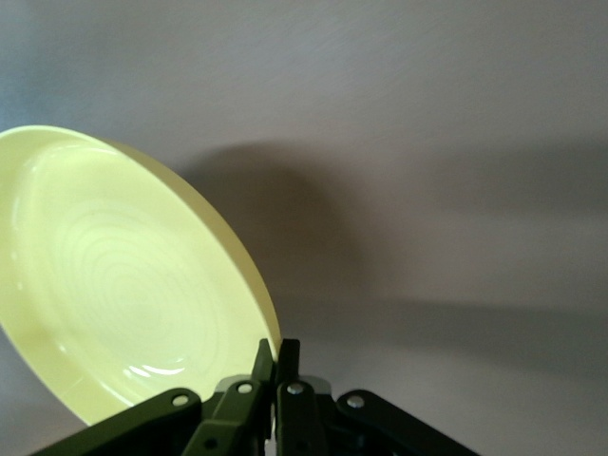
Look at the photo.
Operator: Find the real distance, not the image one, between point (353, 270) and the plate located at (123, 275).
Robot: Straight line: 12.1 cm.
Operator: Point (68, 364) vs the plate located at (123, 275): is the first one nearer the camera?
Robot: no
Operator: Is it the case that point (332, 389) lies farther from the camera than point (174, 406)?
Robot: yes
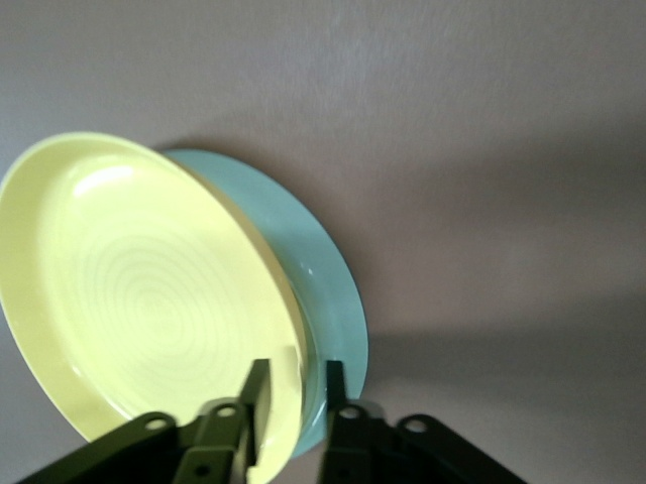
Operator: Find the real distance, not the image one, between point (163, 203) and the green plate located at (325, 272).
Robot: Straight line: 8.1 cm.
Operator: Point (163, 203) vs point (348, 142): is the first one nearer the camera?
Robot: no
Operator: Is it the case that the green plate located at (325, 272) lies farther from the camera than point (89, 311)?
Robot: no
